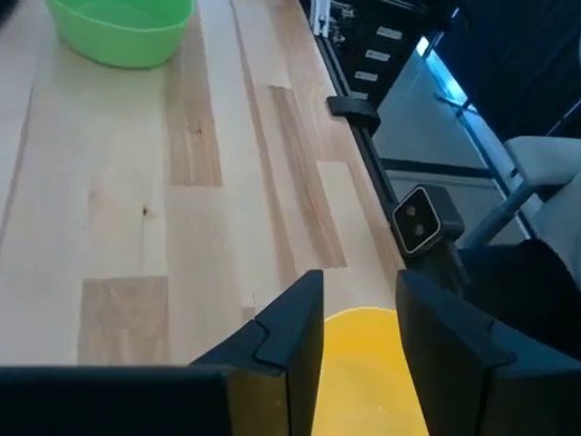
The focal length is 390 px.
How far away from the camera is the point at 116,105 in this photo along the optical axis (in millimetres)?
326

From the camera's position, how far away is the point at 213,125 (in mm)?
346

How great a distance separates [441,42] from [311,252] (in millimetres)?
2698

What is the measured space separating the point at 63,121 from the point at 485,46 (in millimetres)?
2470

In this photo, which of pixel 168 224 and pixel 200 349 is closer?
pixel 200 349

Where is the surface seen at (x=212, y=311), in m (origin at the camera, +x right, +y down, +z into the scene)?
(-0.048, 0.059, 0.250)

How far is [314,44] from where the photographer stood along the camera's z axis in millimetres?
484

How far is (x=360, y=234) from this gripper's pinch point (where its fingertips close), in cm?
22.1

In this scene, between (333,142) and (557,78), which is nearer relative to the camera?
(333,142)

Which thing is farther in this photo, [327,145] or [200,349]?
[327,145]

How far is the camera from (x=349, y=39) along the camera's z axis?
2.070 ft

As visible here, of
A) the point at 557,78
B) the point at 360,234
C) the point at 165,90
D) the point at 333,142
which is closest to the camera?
the point at 360,234

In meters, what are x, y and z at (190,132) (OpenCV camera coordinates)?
(-0.082, -0.070, 0.333)

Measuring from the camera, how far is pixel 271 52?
442 millimetres

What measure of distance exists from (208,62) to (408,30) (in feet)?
1.286

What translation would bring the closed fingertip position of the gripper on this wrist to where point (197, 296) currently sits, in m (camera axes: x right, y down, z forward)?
(-0.078, 0.029, 0.146)

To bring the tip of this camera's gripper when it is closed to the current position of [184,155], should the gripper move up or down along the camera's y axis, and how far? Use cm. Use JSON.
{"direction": "up", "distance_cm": 6.9}

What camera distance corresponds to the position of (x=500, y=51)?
2.091 meters

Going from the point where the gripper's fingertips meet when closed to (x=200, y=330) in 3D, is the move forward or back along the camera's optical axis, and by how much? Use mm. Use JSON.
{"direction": "forward", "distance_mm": 133}

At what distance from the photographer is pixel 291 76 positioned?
1.401ft

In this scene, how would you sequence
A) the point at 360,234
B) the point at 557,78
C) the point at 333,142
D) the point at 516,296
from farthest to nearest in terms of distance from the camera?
the point at 557,78 → the point at 516,296 → the point at 333,142 → the point at 360,234

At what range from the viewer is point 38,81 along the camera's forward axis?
315 mm

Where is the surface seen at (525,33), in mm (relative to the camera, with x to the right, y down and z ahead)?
(1235, -971, 1945)

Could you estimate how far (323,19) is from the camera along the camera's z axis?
50.4 centimetres

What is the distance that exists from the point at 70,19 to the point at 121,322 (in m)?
0.239

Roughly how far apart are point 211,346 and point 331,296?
9.0 centimetres

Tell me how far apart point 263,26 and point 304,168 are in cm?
22.4
